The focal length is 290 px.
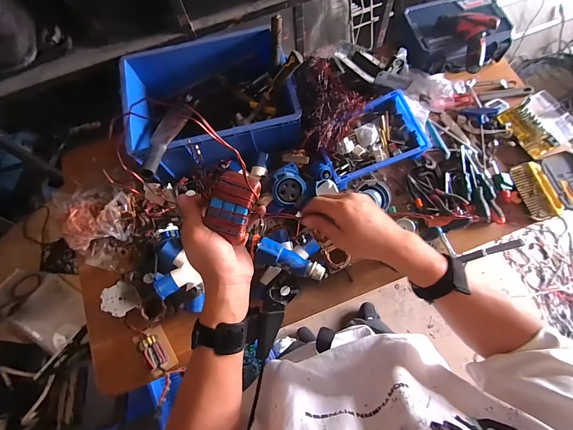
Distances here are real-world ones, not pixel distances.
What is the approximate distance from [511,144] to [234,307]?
1.081 meters

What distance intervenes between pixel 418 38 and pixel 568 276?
1583mm

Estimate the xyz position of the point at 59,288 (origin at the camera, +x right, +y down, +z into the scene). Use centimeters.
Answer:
(-87.8, 28.8, 118.7)

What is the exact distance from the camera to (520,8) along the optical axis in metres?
1.735

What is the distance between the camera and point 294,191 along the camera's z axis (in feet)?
2.746

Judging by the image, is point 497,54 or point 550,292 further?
point 550,292

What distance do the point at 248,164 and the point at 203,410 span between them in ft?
2.358

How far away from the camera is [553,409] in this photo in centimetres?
26.6

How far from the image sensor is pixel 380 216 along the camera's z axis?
14.38 inches

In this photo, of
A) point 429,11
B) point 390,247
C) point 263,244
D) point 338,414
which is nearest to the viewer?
point 338,414

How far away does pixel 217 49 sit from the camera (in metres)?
1.014

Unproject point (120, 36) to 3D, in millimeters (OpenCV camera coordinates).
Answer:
(-484, -525, 913)

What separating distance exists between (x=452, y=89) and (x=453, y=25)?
0.216 metres

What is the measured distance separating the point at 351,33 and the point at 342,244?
1.402 m

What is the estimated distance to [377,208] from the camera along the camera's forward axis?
380 mm

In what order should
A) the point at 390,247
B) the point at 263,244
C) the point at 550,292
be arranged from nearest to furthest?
the point at 390,247 < the point at 263,244 < the point at 550,292

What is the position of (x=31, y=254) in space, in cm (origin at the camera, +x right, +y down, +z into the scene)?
(-99.8, 15.7, 121.5)

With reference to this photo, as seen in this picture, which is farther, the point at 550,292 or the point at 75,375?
the point at 550,292

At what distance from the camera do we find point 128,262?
90.2cm

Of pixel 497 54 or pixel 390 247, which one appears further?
pixel 497 54

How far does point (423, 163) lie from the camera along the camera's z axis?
935mm

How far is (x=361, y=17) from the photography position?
1.431 meters

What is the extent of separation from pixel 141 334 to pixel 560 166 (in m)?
1.370
